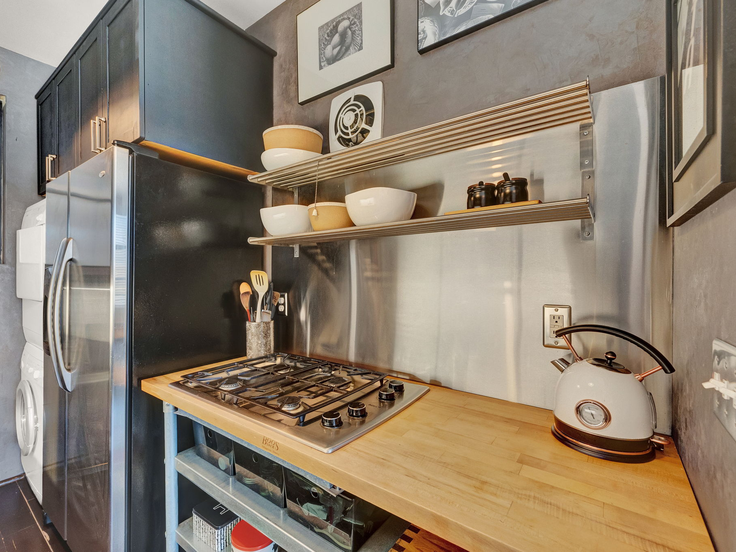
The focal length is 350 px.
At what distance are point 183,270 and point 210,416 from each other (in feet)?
2.39

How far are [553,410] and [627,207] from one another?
1.93ft

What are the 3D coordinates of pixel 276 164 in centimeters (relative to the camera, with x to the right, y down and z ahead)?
(-37, -45, 141)

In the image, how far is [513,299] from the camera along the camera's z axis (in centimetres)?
114

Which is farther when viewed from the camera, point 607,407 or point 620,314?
point 620,314

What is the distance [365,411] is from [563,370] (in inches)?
20.4

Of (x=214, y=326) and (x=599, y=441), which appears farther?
(x=214, y=326)

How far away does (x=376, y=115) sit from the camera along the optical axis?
1.46 metres

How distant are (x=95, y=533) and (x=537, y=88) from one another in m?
2.24

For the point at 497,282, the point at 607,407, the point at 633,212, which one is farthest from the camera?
the point at 497,282

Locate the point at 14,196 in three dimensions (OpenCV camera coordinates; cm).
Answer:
(-238, -53, 227)

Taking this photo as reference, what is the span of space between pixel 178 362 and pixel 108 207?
2.19 ft

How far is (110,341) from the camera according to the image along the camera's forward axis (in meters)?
1.27

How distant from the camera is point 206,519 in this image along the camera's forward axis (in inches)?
46.9

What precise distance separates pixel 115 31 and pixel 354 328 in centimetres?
164

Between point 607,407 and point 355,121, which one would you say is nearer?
point 607,407

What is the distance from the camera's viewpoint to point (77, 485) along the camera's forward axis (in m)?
1.44

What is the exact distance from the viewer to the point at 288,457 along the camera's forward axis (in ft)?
2.68

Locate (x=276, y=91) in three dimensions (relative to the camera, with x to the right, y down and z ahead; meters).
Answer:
(-0.50, -0.99, 1.88)

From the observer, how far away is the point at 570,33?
1074 mm

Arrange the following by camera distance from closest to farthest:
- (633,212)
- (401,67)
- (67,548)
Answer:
(633,212)
(401,67)
(67,548)

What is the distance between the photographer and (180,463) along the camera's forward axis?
120 cm

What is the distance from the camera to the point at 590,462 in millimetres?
770
